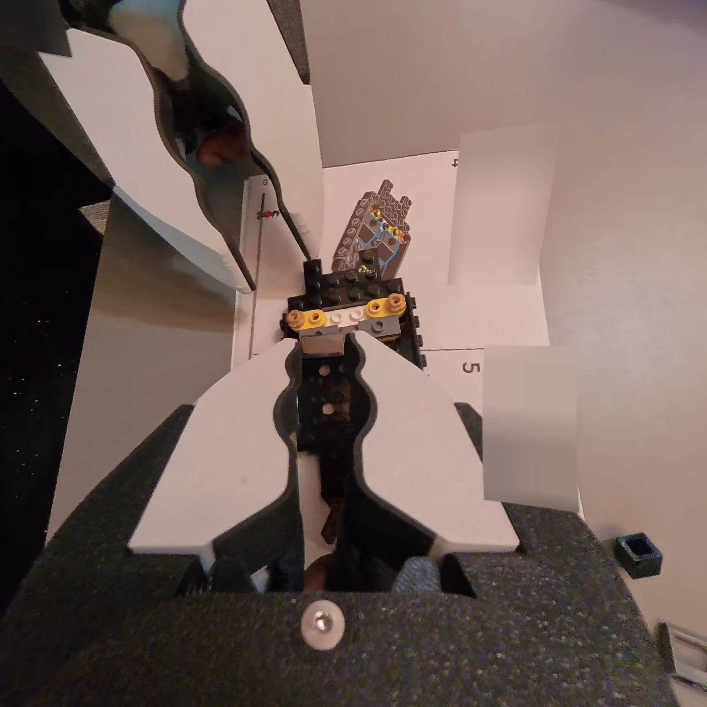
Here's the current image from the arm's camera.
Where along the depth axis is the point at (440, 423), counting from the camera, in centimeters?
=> 8.9 centimeters.
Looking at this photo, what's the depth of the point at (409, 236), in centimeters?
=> 16.8 centimeters.
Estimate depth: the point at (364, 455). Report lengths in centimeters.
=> 7.9 centimeters.
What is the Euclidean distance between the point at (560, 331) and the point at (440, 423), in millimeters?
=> 86 millimeters.
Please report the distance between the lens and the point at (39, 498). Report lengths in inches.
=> 6.3 inches.
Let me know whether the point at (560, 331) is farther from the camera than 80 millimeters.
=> Yes.
